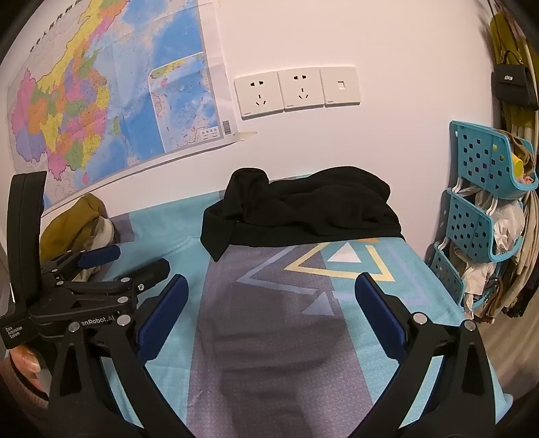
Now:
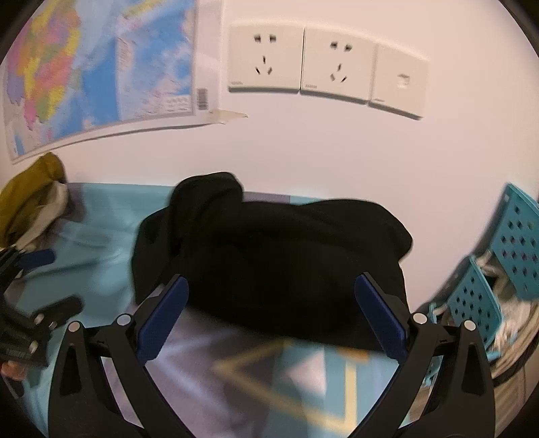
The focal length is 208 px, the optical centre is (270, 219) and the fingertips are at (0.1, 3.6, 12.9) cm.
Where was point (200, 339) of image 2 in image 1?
[270, 259]
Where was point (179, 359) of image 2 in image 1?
[259, 274]
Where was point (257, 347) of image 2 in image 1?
[308, 250]
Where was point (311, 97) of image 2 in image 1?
[292, 112]
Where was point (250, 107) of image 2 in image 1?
[258, 126]
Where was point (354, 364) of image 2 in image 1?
[371, 244]
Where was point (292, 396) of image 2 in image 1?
[341, 268]
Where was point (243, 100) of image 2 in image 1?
[252, 123]
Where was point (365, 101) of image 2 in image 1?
[322, 105]
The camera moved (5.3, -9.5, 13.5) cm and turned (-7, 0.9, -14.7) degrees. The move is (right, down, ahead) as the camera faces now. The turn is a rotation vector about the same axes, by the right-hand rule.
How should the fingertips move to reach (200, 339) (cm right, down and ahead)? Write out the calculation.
In image 1: (270, 259)
Lens distortion: too large to triangulate
Estimated depth ≈ 16.3 cm
Right of the camera ≈ -6.5 cm
Down from the camera ≈ 11.1 cm
From the fingertips = (right, down, depth) - fingertips = (-6.5, 11.1, 16.3) - (0.1, 3.6, 12.9) = (-6.6, 7.5, 3.4) cm
Is that point where the fingertips would close? no
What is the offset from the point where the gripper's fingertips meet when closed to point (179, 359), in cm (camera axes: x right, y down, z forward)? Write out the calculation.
In image 1: (259, 274)
Lens distortion: too large to triangulate
Estimated depth ≈ 14.3 cm
Right of the camera ≈ -8.2 cm
Down from the camera ≈ 12.5 cm
From the fingertips = (right, down, depth) - fingertips = (-8.2, 12.5, 14.3) - (0.1, 3.6, 12.9) = (-8.3, 8.9, 1.4) cm
Is that point where the fingertips would close? no
